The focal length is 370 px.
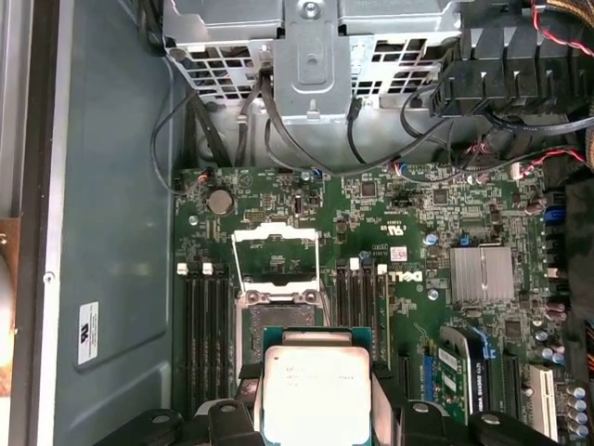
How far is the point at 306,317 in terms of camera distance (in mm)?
294

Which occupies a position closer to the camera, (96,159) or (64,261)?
(64,261)

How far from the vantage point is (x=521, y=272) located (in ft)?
0.95

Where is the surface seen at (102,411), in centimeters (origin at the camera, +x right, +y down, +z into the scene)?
(-10.9, 10.4, 20.6)

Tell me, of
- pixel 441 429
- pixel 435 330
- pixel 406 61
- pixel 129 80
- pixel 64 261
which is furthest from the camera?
pixel 435 330

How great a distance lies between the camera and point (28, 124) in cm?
16.3

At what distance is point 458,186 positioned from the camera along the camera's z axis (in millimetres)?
300

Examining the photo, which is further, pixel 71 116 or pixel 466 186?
pixel 466 186

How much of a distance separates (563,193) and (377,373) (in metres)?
0.24

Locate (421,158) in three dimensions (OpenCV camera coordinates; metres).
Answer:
(0.108, -0.058, 0.314)

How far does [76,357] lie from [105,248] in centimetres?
5.9

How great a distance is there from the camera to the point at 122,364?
228mm

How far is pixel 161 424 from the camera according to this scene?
0.10 meters

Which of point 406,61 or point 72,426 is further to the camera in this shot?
point 406,61

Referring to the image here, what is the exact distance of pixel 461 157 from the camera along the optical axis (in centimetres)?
29.7

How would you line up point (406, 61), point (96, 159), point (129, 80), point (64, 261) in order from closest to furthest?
point (64, 261) < point (96, 159) < point (129, 80) < point (406, 61)

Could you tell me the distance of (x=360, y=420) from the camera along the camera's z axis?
0.14 m

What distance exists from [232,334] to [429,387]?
0.16m

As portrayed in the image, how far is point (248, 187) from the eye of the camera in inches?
12.19

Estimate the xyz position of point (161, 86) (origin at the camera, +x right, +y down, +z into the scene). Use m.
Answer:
(-0.106, -0.112, 0.292)

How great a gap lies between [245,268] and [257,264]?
0.01 m

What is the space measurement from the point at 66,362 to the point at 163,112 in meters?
0.20

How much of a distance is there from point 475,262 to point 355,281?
9.3 cm
